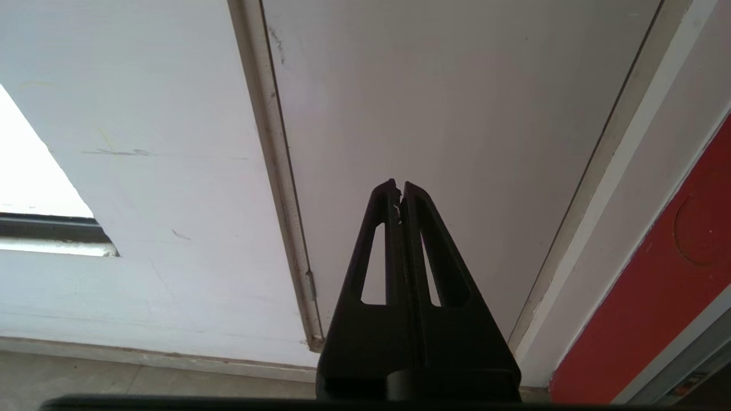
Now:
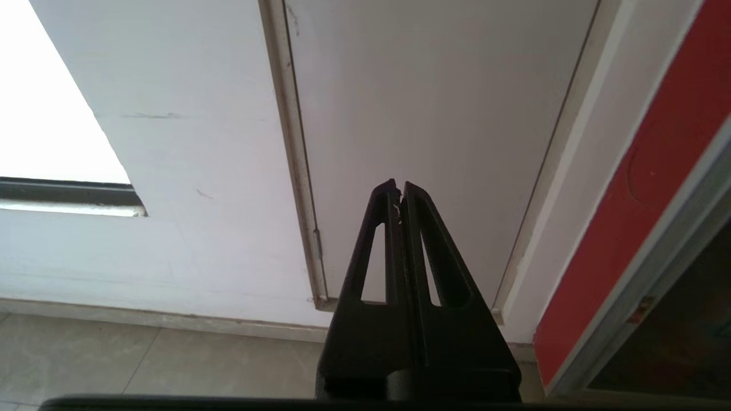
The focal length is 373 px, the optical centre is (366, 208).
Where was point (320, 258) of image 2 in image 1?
[313, 299]
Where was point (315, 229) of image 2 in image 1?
[308, 271]
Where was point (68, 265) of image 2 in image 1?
[36, 302]
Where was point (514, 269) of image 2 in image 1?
[530, 314]
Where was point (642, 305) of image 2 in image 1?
[690, 378]
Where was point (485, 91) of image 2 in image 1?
[505, 127]
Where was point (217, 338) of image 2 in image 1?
[203, 378]
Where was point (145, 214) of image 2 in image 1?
[116, 254]
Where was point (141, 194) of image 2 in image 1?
[110, 235]
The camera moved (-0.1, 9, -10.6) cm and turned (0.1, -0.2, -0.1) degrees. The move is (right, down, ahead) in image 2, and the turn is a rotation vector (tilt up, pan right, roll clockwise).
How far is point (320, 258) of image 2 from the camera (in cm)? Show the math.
In image 1: (313, 299)
Lens distortion: small
Without the rotation = (313, 299) rotated by (-0.1, 0.2, 0.1) degrees = (314, 300)
Shift in y = 300 − 258 = 42 px
Pixels from centre = 300 − 208 = 92 px
Depth = (focal length × move down − pixels from centre × move ahead) ÷ shift = (373 × 9 − 92 × (-10.6)) ÷ 42 = (3357 − (-975.2)) ÷ 42 = 4332.2 ÷ 42 = 103.1 cm
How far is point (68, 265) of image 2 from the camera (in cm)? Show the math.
In image 1: (36, 302)
Lens distortion: small
Without the rotation = (36, 302) rotated by (-0.1, 0.2, 0.1) degrees = (38, 302)
Shift in y = 302 − 265 = 37 px
Pixels from centre = 302 − 208 = 94 px
Depth = (focal length × move down − pixels from centre × move ahead) ÷ shift = (373 × 9 − 94 × (-10.6)) ÷ 37 = (3357 − (-996.4)) ÷ 37 = 4353.4 ÷ 37 = 117.7 cm
